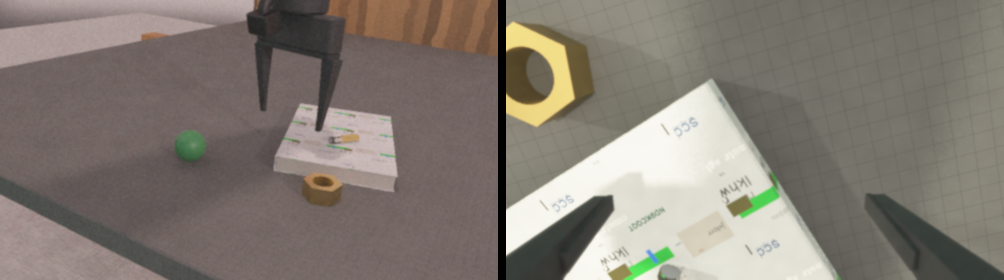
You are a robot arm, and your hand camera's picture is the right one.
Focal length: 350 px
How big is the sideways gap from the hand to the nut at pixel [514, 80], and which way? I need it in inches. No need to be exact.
Looks like 4 inches to the left.
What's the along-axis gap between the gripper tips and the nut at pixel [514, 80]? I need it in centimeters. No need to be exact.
About 5 centimeters, forward only.
